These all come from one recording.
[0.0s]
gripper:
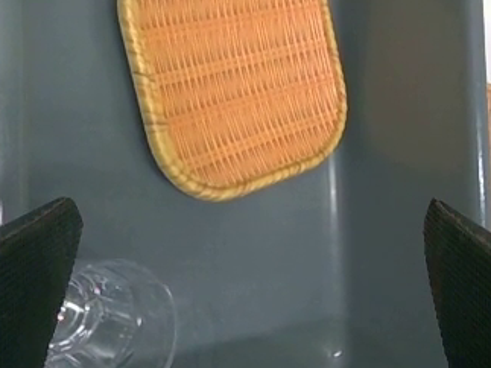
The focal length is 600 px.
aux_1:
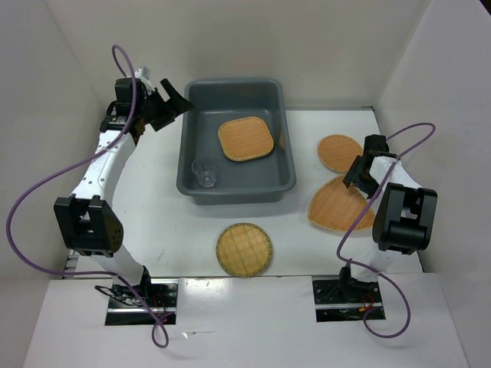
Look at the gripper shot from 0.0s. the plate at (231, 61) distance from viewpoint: 18.2 inches.
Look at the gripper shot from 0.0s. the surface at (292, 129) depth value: 19.3 inches.
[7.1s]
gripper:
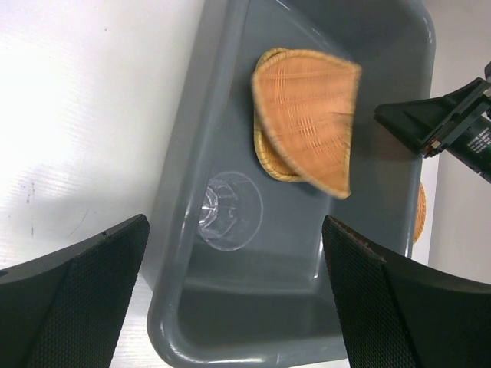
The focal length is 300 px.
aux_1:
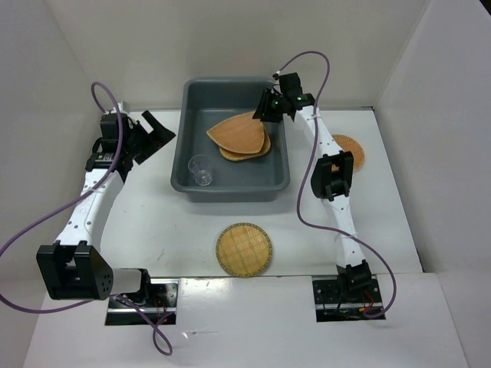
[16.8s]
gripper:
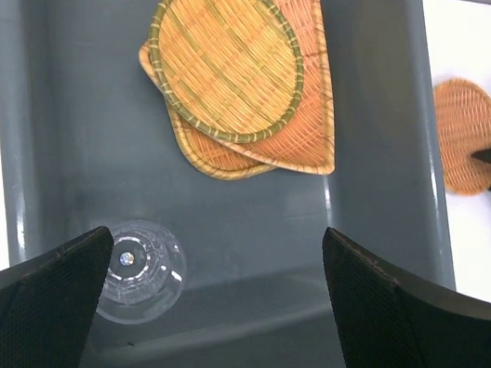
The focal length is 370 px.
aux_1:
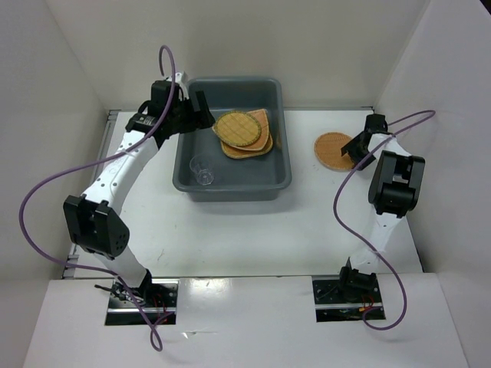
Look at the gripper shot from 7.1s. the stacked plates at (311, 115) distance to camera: 18.9 inches.
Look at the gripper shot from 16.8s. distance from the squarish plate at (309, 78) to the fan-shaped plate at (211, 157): 5.9 inches.
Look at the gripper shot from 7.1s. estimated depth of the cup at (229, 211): 16.5 inches.
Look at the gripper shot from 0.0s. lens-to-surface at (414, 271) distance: 19.4 inches.
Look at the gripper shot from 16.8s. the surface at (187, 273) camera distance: 15.6 inches.
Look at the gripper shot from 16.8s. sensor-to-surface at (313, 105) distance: 16.9 inches.
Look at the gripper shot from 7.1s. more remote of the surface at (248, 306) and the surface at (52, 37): The surface at (248, 306).
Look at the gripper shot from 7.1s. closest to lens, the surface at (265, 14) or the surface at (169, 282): The surface at (169, 282).
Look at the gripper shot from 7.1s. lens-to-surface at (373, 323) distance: 3.4 inches.
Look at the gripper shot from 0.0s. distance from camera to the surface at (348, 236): 21.4 inches.
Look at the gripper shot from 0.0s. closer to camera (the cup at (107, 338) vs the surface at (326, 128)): The cup at (107, 338).
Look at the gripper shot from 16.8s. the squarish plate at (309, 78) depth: 17.1 inches.
